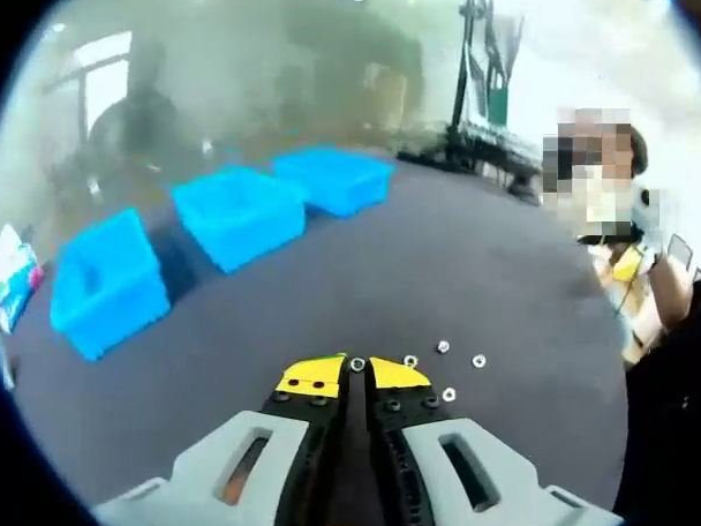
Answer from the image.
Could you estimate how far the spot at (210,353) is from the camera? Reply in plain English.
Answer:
Looks like 15 centimetres.
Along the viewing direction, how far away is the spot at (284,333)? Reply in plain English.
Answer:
I'd say 17 centimetres.
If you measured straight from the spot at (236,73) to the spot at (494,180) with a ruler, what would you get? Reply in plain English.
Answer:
~73 centimetres
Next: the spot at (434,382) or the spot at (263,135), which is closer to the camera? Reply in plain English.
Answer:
Pretty sure it's the spot at (434,382).
